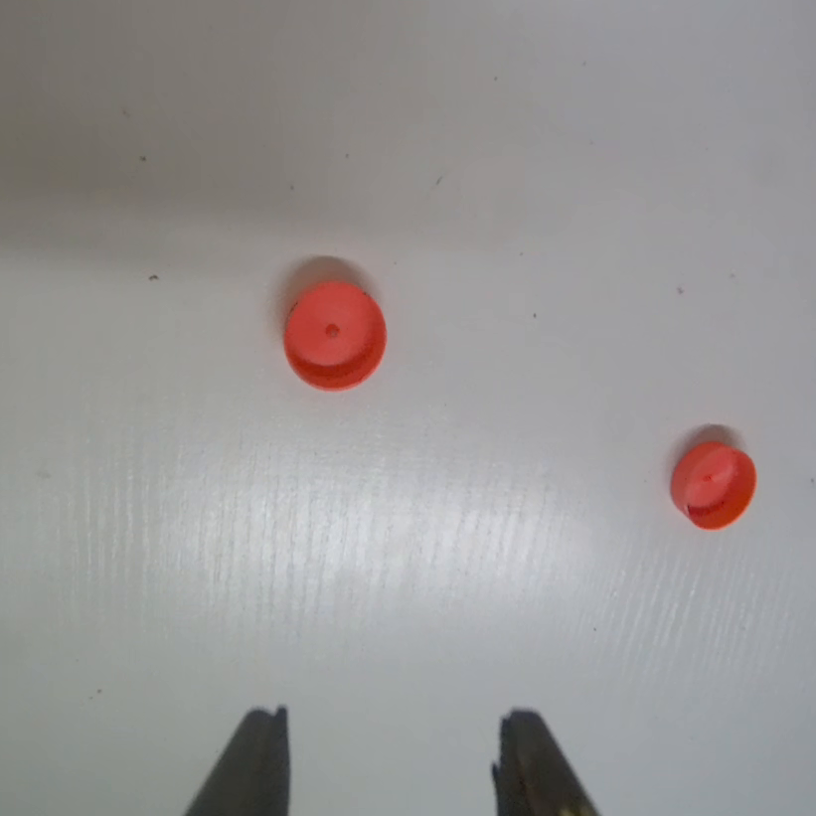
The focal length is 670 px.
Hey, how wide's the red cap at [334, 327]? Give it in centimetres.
2.6 cm
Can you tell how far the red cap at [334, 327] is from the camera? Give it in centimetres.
17.2 cm
